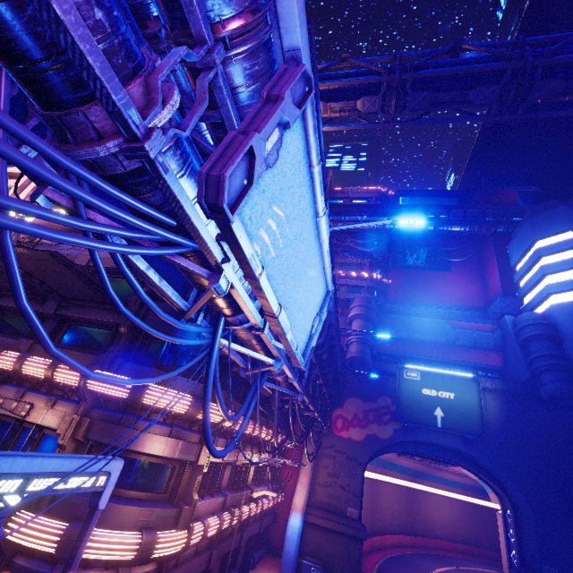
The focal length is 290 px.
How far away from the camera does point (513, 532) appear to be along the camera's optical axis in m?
25.2

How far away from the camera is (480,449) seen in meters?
25.8

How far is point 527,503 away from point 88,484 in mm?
32441

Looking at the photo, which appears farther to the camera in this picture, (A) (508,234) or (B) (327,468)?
(A) (508,234)

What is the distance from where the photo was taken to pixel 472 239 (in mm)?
44750

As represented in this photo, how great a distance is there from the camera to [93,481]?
6.28 metres

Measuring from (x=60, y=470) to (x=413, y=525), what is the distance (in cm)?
5911

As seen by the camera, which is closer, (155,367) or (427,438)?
(155,367)

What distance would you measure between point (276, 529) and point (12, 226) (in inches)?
1343

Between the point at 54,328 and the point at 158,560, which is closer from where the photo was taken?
the point at 158,560

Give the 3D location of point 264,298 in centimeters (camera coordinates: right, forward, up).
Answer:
(-40, 522, -22)

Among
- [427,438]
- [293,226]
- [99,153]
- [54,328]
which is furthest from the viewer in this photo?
[427,438]

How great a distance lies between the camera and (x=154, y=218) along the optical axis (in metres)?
4.45

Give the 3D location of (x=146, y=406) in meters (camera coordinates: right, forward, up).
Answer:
(-5.74, 11.73, -4.93)

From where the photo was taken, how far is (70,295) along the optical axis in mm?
14383

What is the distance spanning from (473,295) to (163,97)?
2008 inches

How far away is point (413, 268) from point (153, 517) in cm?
4811

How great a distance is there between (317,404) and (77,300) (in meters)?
15.7

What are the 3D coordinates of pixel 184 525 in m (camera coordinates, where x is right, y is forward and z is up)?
(-4.13, 11.64, -9.69)

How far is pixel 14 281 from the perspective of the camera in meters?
3.60

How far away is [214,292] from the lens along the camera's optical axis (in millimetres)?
5109

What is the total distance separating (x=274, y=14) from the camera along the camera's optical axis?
5387mm

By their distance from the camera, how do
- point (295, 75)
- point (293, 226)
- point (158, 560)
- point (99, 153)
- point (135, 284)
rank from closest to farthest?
point (99, 153), point (295, 75), point (135, 284), point (293, 226), point (158, 560)
